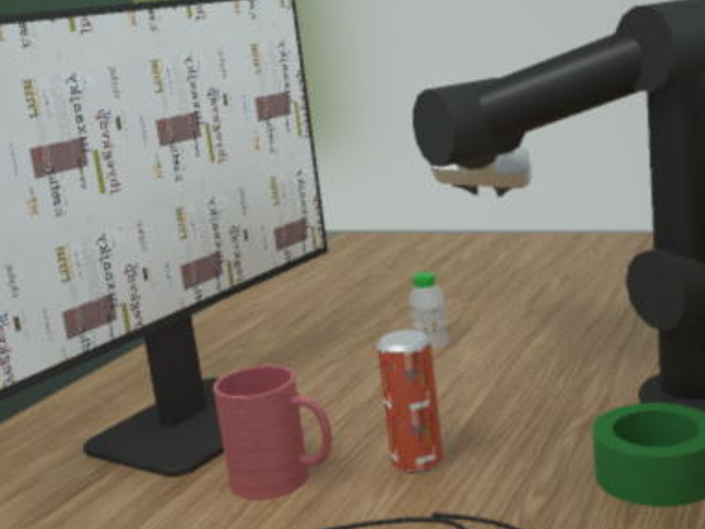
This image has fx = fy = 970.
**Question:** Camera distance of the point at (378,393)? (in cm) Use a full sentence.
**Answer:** In this image, the depth of the point at (378,393) is roughly 117.8 cm.

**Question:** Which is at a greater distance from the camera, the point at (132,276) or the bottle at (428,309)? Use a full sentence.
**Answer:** Comparing how far the point at (132,276) and the bottle at (428,309) are from the camera, the farther is the bottle at (428,309).

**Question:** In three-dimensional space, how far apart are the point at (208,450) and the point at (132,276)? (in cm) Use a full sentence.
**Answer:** The point at (132,276) lies at a distance from the point at (208,450) of about 20.5 cm.

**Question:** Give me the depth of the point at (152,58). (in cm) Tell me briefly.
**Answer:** The point at (152,58) is at a depth of 105.5 cm.

